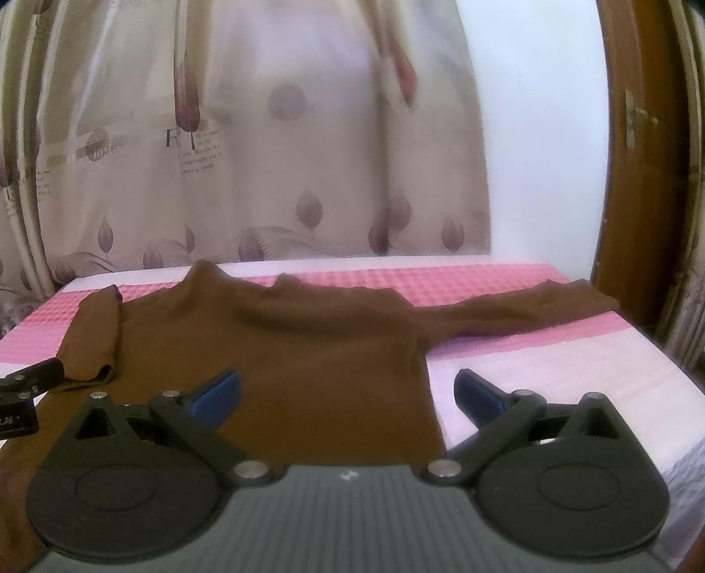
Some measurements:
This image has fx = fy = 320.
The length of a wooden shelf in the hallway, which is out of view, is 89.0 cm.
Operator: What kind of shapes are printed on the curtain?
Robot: Leaf shapes
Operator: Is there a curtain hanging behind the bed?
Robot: Yes, there is.
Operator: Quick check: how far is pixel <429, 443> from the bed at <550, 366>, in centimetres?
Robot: 20 cm
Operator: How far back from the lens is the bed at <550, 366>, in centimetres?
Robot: 34 cm
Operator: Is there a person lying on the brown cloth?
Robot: No, nobody is there.
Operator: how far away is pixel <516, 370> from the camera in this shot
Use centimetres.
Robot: 34 cm
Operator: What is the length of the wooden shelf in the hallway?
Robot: The wooden shelf in the hallway is 89.0 cm long.
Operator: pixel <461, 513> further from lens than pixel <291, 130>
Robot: nope
